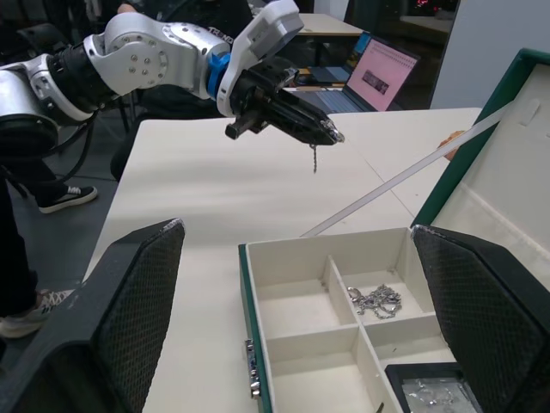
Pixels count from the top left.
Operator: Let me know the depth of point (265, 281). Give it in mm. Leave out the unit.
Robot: 321
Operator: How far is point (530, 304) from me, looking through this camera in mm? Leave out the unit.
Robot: 61
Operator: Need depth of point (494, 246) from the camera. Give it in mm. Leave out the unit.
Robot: 77
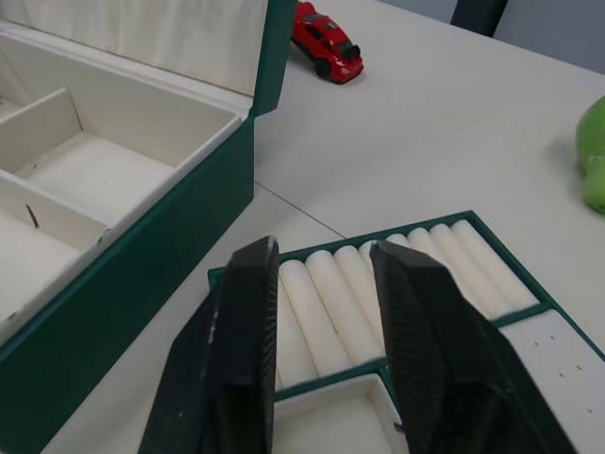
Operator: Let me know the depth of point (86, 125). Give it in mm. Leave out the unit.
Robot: 271
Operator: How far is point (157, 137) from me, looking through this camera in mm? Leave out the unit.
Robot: 251
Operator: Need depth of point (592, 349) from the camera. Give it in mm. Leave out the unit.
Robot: 187
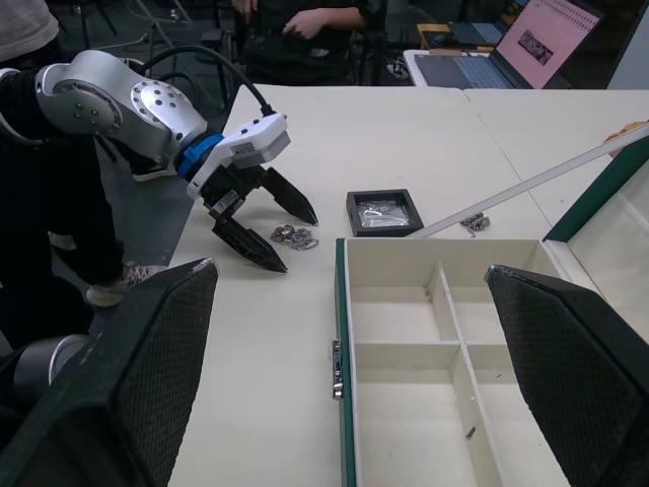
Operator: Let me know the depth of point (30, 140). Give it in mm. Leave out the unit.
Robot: 358
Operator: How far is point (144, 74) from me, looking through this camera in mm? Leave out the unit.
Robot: 374
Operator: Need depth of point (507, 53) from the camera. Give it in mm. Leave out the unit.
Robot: 1123
